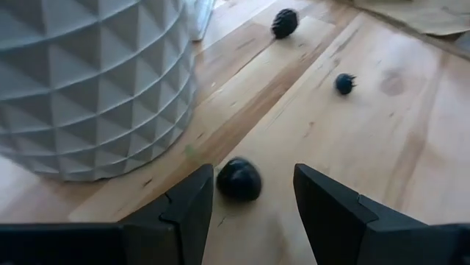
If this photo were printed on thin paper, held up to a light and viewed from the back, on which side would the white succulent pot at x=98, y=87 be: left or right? Right
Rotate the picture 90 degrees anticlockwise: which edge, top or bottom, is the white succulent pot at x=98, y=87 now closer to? Bottom
